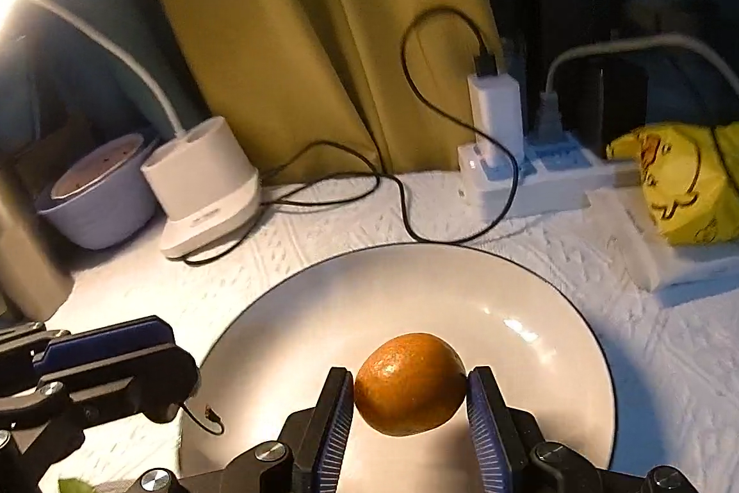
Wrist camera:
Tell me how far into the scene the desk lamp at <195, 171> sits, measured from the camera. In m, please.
around 0.292 metres
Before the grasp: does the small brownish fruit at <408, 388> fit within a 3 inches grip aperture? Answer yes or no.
yes
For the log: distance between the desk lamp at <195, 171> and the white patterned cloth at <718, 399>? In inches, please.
around 15.3 inches
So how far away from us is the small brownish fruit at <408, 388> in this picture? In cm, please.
around 11.0 centimetres
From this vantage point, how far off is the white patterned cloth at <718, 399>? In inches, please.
around 5.2 inches
